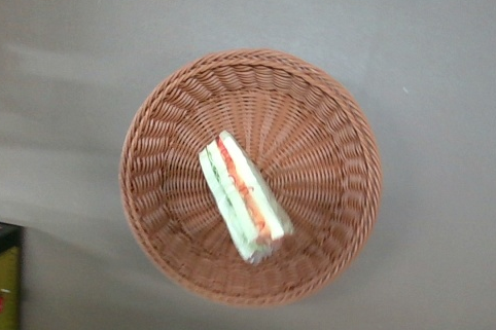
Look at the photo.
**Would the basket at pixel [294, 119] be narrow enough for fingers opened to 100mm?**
No.

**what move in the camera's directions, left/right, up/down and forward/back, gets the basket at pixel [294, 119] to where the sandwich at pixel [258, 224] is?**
40mm left, 120mm down and 73mm back.

